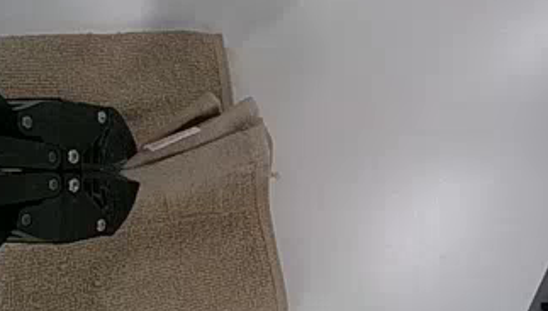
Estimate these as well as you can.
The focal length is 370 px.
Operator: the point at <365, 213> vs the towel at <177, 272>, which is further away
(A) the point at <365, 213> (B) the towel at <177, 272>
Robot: (A)
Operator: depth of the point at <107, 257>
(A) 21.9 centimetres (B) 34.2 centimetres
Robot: (A)
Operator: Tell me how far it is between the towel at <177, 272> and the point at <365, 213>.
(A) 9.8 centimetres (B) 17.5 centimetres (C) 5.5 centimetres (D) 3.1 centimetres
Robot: (B)
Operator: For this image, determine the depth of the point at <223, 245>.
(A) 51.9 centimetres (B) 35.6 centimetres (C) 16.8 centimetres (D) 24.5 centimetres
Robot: (D)
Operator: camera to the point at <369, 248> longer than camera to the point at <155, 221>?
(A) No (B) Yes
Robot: (B)
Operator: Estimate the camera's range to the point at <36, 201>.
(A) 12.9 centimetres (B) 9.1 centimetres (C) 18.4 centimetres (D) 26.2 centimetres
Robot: (A)
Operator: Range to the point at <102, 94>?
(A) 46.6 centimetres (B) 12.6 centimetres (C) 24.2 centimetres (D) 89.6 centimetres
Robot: (C)
